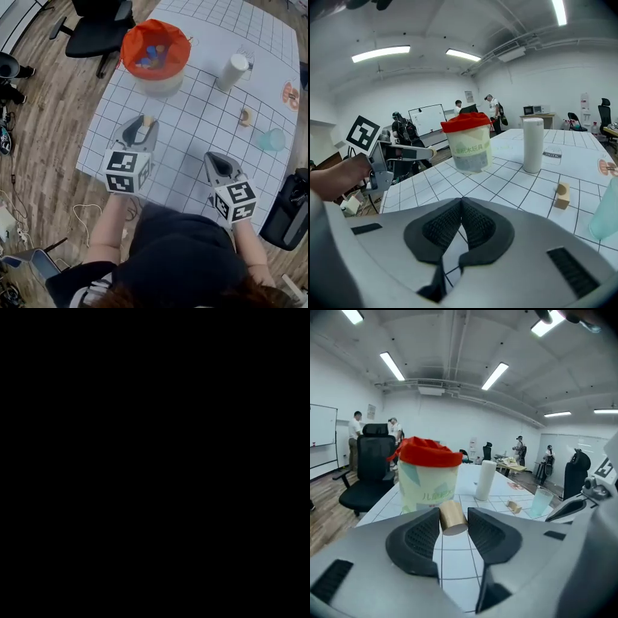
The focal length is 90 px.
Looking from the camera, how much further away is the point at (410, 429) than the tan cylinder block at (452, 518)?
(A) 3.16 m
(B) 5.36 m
A

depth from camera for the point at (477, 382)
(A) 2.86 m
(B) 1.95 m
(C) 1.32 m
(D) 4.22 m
A

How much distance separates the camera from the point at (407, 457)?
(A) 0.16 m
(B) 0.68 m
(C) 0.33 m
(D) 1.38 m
A

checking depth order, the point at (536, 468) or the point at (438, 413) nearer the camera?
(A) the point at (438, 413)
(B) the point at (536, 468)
A

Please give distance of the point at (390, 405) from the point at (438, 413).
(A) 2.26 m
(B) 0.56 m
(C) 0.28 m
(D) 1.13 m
A

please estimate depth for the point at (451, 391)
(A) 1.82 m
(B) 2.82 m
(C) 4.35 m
B

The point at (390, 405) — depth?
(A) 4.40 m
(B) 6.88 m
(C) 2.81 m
C

